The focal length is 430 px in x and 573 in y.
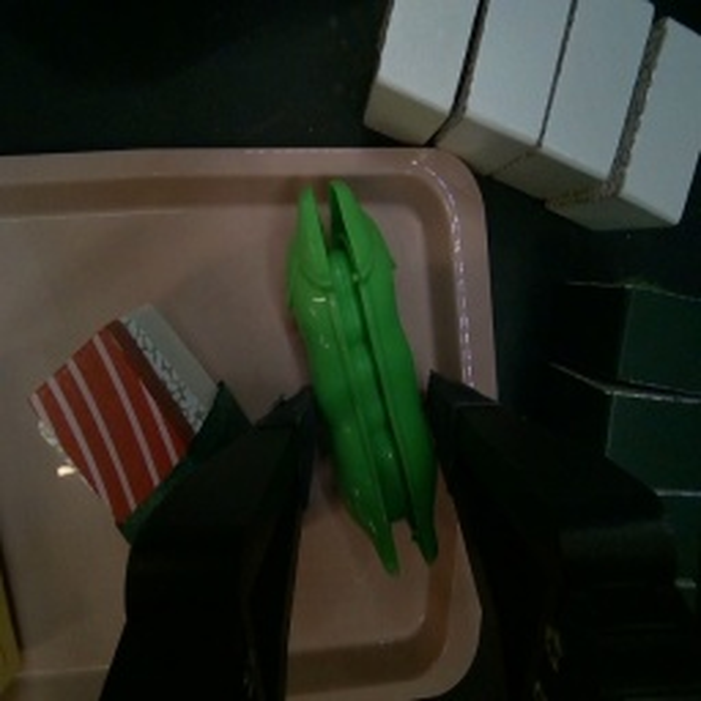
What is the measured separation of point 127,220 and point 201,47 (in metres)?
0.049

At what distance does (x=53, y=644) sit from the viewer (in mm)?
152

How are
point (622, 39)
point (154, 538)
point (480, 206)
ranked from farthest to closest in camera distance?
point (480, 206)
point (622, 39)
point (154, 538)

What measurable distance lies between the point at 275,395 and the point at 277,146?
0.210 ft

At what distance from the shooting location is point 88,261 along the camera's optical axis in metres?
0.142

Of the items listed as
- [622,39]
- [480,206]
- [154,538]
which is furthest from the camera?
[480,206]

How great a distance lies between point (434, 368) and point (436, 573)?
2.33 inches

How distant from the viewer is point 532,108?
0.114 m

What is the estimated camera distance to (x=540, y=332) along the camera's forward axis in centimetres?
15.9

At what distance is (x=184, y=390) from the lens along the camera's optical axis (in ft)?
0.404

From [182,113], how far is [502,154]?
0.104m

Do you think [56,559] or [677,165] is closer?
[677,165]

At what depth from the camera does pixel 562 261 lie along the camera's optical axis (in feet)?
0.516

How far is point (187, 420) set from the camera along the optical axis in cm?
11.7

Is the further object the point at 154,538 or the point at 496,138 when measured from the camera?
the point at 496,138

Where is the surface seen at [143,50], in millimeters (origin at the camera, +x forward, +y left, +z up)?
(140, 69, 74)

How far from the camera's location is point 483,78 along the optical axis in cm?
11.3

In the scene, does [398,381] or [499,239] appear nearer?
[398,381]

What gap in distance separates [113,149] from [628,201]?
0.524ft

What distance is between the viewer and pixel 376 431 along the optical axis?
0.131 meters

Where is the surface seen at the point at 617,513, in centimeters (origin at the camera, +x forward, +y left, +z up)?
(7.2, -4.5, -2.1)

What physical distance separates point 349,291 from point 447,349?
1.78 inches

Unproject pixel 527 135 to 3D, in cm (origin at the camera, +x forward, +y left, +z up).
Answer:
(11.5, -4.7, 4.3)
